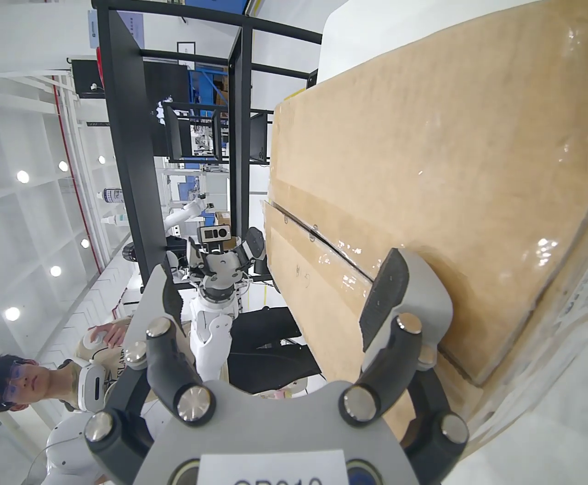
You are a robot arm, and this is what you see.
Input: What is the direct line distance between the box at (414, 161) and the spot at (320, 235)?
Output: Somewhere around 9.7 centimeters.
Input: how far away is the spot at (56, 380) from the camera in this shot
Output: 76.1 centimeters from the camera.
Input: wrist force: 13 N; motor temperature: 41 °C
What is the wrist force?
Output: 13 N
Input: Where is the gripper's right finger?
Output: It is next to the large brown taped surface.
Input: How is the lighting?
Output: Bright, with some glare.
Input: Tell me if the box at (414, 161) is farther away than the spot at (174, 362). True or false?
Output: true
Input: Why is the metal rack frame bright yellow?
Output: The rack frame isn't yellow; it is black.
